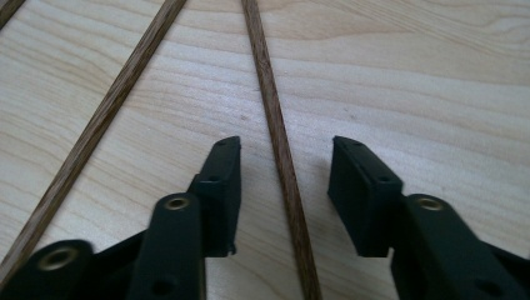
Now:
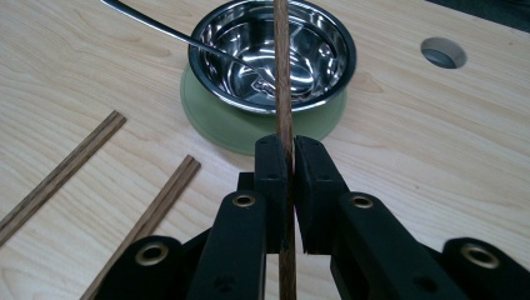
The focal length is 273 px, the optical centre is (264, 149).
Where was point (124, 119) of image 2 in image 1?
out of view
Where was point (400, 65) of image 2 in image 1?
out of view
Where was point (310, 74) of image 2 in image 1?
out of view
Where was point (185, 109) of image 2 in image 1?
out of view
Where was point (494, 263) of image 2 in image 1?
on the gripper
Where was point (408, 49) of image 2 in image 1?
out of view
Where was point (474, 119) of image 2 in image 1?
out of view
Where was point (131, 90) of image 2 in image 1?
out of view
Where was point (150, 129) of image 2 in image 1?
out of view
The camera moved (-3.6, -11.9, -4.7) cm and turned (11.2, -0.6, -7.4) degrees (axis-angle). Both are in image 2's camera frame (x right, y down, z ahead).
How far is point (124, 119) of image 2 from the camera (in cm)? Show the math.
Same point in image 1: out of view, so can't triangulate
Estimated depth ≈ 24.3 cm
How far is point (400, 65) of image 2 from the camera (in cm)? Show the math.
Same point in image 1: out of view, so can't triangulate
Estimated depth ≈ 28.9 cm
